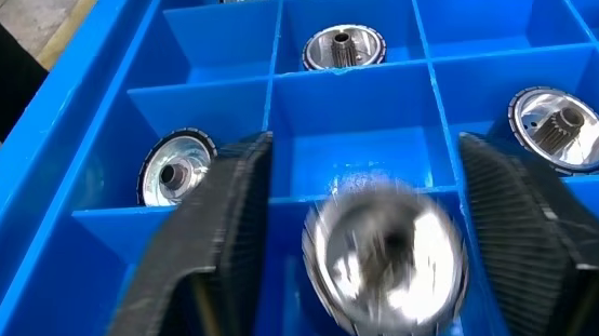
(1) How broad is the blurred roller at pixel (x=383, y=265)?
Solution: 3.2 centimeters
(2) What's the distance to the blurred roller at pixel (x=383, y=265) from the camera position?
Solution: 9.0 centimeters
